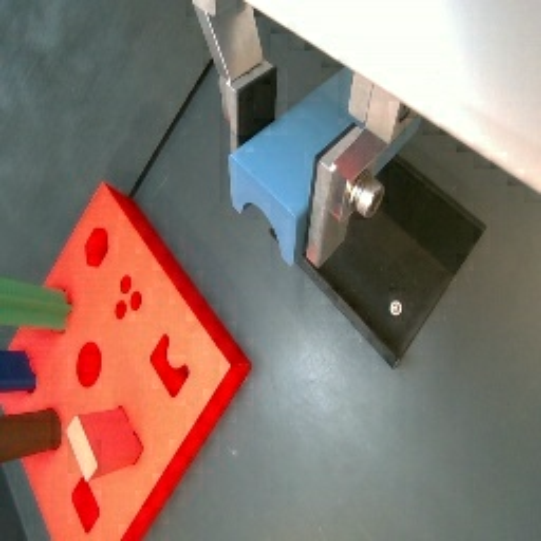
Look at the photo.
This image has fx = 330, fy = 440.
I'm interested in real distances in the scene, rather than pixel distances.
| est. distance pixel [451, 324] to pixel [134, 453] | 0.29 metres |
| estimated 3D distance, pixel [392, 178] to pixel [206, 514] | 0.30 metres |
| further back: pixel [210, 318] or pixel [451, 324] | Pixel [210, 318] |
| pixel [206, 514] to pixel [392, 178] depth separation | 0.04 metres |
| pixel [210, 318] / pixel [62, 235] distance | 0.22 metres |
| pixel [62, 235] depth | 0.41 metres |
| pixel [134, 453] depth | 0.30 metres |
